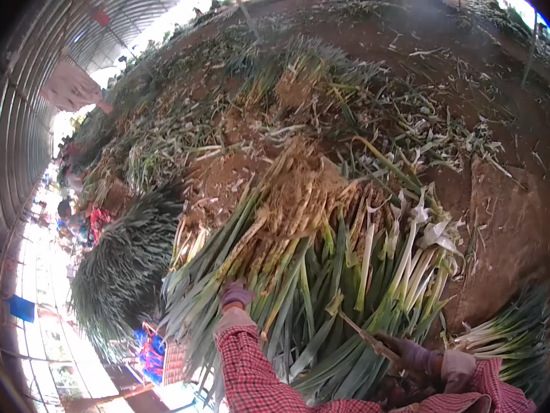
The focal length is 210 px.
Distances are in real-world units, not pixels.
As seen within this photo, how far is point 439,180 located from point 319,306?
1277 mm

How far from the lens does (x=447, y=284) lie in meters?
0.674

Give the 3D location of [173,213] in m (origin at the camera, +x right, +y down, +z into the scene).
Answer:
(-1.031, 0.069, 1.971)

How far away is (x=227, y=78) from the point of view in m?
2.701

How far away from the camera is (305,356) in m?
0.542

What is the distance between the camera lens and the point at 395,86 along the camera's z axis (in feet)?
5.338

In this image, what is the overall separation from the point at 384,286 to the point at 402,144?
118.3 centimetres

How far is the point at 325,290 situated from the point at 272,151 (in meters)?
1.379

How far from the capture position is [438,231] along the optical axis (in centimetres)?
65.4

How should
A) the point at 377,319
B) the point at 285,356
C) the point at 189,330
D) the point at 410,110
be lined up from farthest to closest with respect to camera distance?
the point at 410,110
the point at 189,330
the point at 285,356
the point at 377,319

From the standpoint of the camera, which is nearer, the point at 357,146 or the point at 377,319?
the point at 377,319

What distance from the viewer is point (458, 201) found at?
1097 mm

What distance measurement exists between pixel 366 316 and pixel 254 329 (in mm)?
393

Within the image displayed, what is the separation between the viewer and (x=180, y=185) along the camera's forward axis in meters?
2.165

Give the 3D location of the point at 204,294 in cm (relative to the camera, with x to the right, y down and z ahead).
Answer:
(-27.5, 34.0, 73.6)

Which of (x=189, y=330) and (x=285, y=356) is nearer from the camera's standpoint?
(x=285, y=356)

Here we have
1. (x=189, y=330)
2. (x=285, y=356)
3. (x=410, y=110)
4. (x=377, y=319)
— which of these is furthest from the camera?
(x=410, y=110)

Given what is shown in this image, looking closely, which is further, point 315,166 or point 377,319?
point 315,166

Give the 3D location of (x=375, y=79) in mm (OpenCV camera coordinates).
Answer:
(1001, -1297, 1681)

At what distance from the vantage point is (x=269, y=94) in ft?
6.257

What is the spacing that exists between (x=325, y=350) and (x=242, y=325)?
344mm

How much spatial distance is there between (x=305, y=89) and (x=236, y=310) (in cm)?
190.2

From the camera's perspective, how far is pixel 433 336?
31.56 inches
